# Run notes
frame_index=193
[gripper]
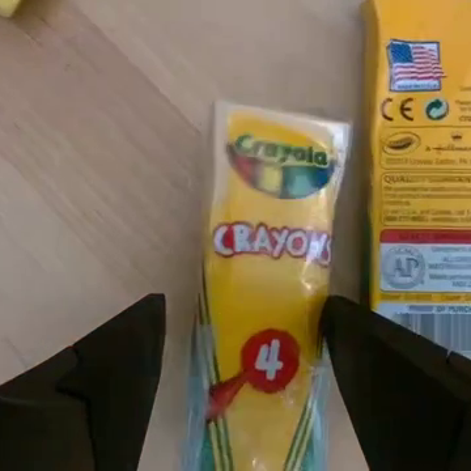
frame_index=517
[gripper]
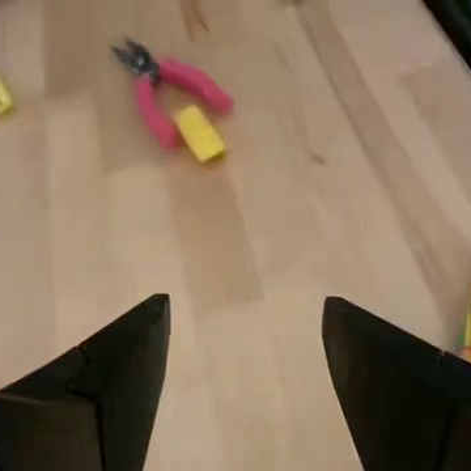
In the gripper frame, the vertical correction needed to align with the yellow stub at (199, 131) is 2 cm up.
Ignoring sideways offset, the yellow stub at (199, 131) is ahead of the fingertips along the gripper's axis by 23 cm.
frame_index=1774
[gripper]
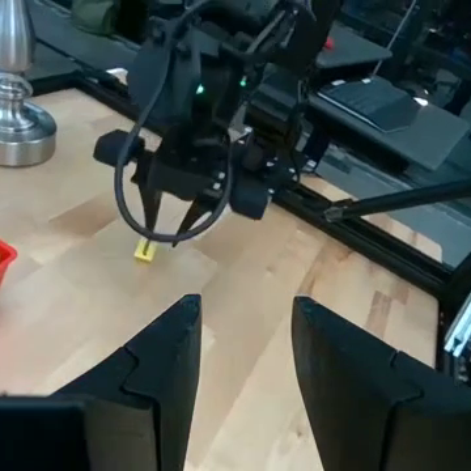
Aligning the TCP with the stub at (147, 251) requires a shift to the left.
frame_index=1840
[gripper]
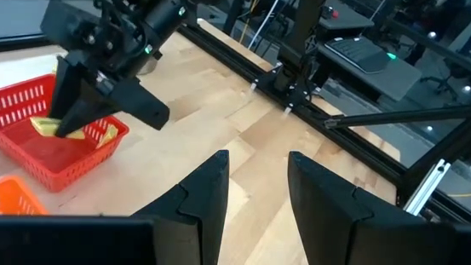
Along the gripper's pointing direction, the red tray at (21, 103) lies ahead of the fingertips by 26 cm.
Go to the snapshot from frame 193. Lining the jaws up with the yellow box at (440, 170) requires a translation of 5 cm to the right and 4 cm up.
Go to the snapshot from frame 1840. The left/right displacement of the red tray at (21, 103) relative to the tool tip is 30 cm to the left.
